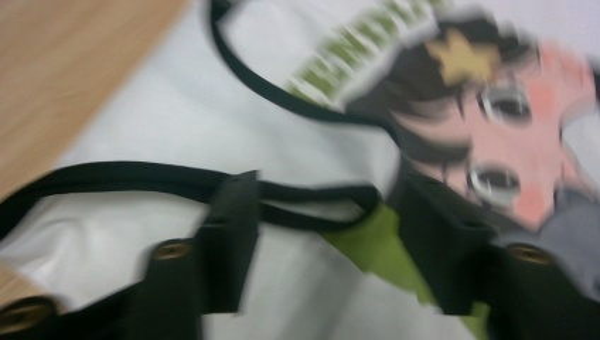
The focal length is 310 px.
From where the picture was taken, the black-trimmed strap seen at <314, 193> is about 5 inches away.
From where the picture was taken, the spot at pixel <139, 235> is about 5 inches away.
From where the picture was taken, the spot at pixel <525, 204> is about 5 inches away.
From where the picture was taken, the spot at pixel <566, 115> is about 6 inches away.
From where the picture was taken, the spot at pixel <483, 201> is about 5 inches away.
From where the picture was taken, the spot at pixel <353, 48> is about 7 inches away.
